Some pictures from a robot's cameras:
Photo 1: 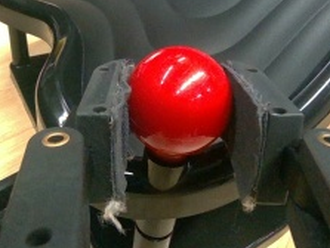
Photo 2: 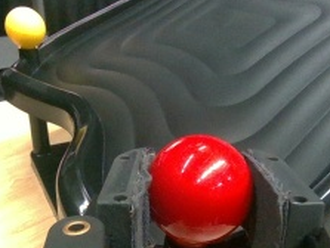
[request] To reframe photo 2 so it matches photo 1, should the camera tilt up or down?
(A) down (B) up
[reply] A
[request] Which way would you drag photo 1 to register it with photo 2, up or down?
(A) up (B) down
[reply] B
